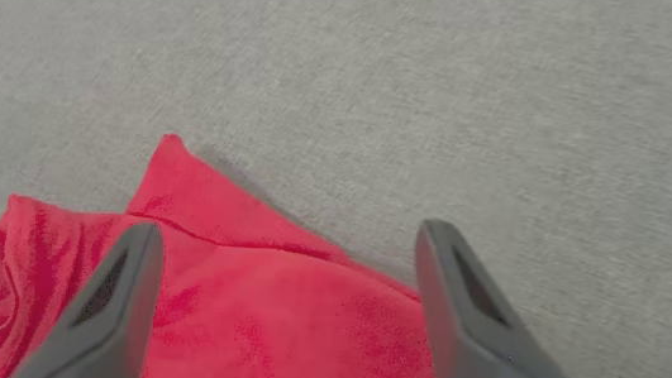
the garment @ 275,360 z-depth:
19.8 centimeters
camera proximity the grey cushion @ 604,97 vs pixel 10,354:
Pixel 10,354
distance camera to pixel 179,170:
26.2 centimeters
sensor-to-pixel 600,39 distance:
30.3 centimeters
